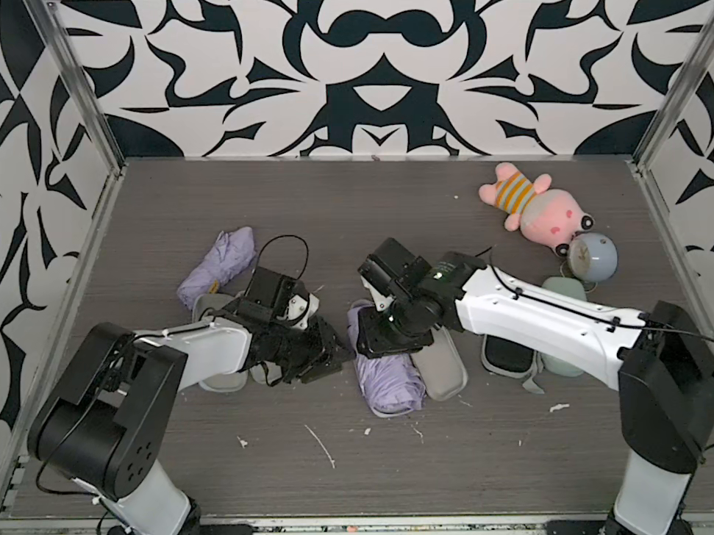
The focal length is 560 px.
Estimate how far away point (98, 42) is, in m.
1.04
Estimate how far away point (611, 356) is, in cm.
48.6
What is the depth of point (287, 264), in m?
0.85
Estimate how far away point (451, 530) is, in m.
0.79
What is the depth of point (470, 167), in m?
1.26
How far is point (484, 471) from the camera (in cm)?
82.3
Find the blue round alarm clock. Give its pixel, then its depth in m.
(593, 258), 0.974 m
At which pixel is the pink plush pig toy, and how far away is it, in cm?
(548, 217), 104.9 cm
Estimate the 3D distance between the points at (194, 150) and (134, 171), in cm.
13.6
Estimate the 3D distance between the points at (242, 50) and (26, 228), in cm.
49.9
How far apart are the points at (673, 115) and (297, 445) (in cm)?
98.3
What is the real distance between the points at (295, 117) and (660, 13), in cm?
72.0
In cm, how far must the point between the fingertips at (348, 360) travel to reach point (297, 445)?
14.9
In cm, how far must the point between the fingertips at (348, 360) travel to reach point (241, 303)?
22.9
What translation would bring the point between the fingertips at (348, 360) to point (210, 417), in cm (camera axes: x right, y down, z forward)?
-21.9, 8.5, -1.8
